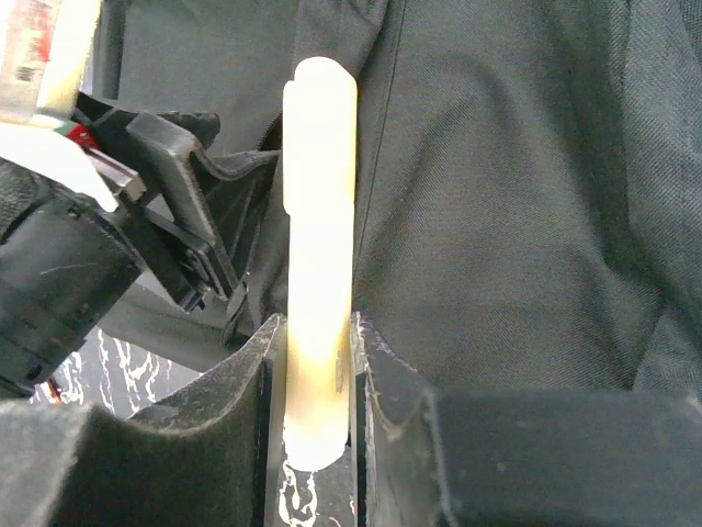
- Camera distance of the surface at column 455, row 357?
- 24.4 centimetres.
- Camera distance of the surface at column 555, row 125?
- 23.3 centimetres.
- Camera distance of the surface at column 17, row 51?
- 10.9 centimetres.
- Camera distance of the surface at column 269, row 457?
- 10.9 centimetres.
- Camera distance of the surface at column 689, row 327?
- 18.8 centimetres.
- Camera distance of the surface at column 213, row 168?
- 16.8 centimetres.
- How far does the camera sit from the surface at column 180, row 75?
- 32.0 centimetres.
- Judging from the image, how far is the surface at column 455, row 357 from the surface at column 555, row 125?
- 12.5 centimetres.
